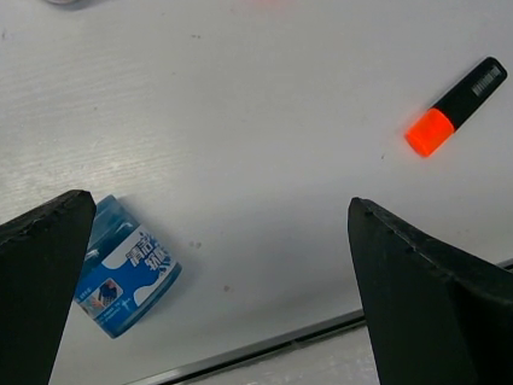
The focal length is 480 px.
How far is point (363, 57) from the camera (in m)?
0.387
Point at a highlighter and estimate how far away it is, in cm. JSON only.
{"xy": [444, 117], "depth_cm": 37.5}
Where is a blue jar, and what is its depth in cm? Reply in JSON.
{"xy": [128, 270], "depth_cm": 28.7}
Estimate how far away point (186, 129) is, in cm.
36.2
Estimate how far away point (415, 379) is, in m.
0.092
